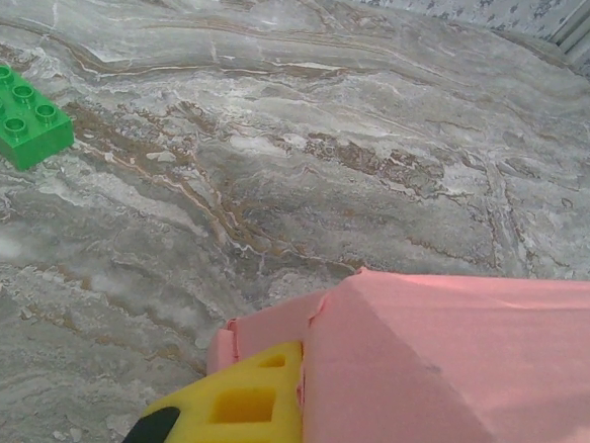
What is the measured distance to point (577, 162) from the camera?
41.1 centimetres

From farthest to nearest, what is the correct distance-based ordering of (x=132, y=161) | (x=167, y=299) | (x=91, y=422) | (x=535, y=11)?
(x=535, y=11) → (x=132, y=161) → (x=167, y=299) → (x=91, y=422)

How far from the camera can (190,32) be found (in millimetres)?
305

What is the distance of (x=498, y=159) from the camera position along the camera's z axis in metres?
0.362

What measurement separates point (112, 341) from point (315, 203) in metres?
0.141

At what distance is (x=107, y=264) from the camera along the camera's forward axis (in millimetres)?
194

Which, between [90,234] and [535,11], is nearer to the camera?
[90,234]

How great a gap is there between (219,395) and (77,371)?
0.427ft

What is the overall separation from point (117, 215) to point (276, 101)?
148mm

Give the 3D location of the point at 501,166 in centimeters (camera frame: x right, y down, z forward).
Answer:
(18.8, -5.0, 35.7)

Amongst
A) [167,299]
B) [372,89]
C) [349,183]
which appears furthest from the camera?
[372,89]

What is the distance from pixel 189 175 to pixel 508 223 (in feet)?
0.822

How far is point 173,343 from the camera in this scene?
185 millimetres

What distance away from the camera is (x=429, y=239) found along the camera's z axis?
0.278 metres

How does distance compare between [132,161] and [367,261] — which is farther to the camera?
[367,261]

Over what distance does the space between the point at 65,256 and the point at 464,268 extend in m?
0.244

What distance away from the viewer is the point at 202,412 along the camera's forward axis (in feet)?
0.206

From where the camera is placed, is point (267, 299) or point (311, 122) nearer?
point (267, 299)

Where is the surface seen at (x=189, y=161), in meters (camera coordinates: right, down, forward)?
(-0.064, -0.037, 0.242)

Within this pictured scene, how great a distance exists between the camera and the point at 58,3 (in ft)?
0.893

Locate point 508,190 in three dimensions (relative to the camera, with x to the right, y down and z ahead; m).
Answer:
(0.186, -0.027, 0.342)

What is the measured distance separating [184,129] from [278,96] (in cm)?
8.4

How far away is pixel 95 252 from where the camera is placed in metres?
0.194
